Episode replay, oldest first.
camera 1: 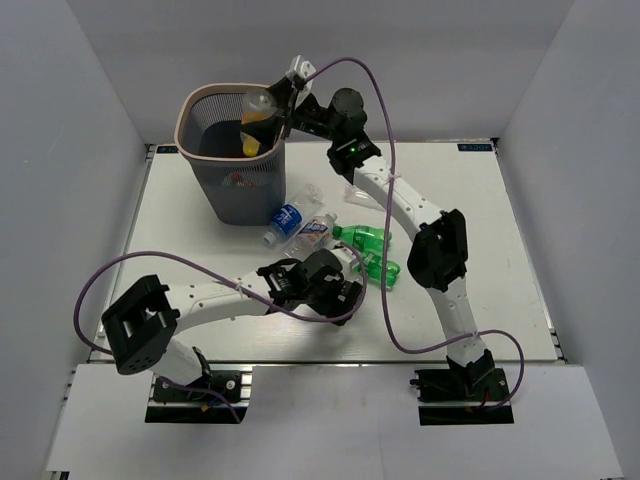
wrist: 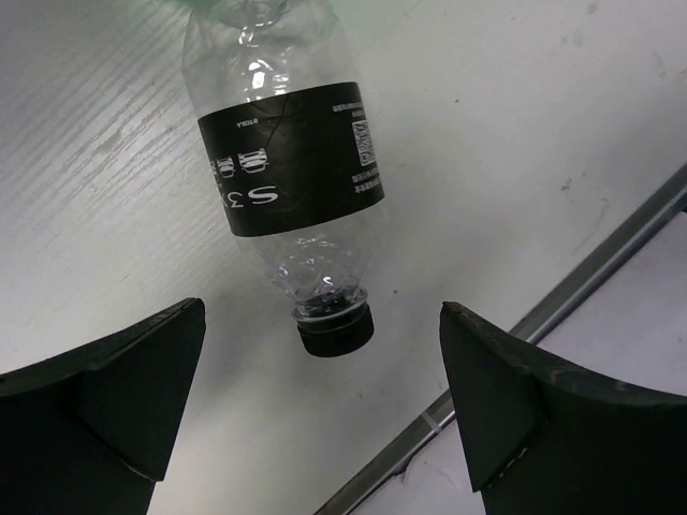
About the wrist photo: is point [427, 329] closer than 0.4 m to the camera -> Yes.
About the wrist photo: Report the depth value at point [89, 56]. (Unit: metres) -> 0.165 m.
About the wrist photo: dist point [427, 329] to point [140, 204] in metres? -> 0.154 m.
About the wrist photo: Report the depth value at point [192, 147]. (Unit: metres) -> 0.181 m.
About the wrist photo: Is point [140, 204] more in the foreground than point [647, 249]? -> Yes.
